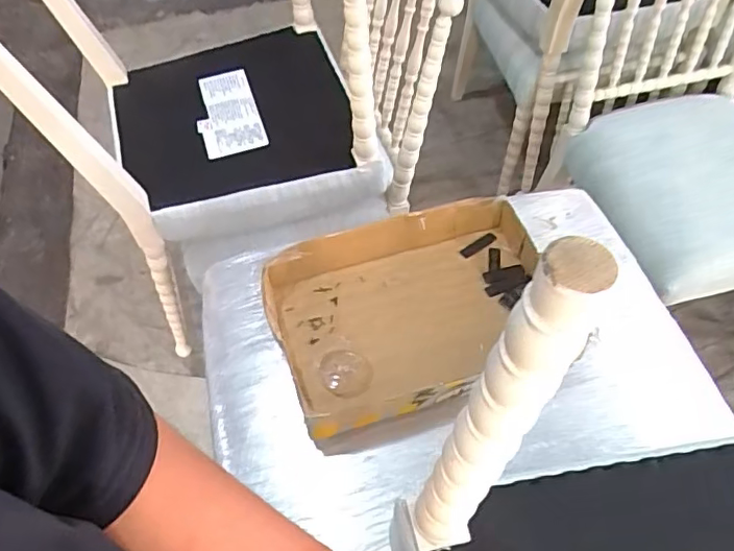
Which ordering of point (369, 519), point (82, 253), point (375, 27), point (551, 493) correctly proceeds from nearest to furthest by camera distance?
point (551, 493), point (369, 519), point (375, 27), point (82, 253)

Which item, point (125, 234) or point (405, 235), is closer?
point (405, 235)

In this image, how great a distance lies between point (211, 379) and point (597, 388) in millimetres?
479

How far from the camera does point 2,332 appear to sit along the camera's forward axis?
0.911ft

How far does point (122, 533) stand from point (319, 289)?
1.596ft

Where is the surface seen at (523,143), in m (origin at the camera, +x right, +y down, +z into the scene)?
(0.413, -0.348, 1.579)

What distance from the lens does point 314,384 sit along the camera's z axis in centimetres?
71.2

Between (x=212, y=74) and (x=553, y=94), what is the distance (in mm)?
782

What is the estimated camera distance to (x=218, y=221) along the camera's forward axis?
108.9cm

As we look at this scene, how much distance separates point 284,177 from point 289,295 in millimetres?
355

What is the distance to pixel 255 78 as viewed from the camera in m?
1.283

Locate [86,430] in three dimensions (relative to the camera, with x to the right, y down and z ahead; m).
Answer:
(-0.152, 0.084, 0.316)

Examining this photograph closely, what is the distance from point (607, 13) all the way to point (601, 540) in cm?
99.8

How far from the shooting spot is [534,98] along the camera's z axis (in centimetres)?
142.8

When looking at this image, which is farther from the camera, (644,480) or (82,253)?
(82,253)

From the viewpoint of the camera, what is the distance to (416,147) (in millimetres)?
1131

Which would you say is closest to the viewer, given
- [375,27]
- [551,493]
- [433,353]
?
[551,493]

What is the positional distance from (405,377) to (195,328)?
45.31 inches

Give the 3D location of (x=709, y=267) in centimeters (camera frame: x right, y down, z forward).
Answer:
(62.6, -1.4, 110.6)

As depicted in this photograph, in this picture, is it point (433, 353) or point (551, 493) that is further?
point (433, 353)

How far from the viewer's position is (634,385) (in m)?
0.734

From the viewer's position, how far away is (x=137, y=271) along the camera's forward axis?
1.760 m

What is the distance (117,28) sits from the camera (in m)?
2.461
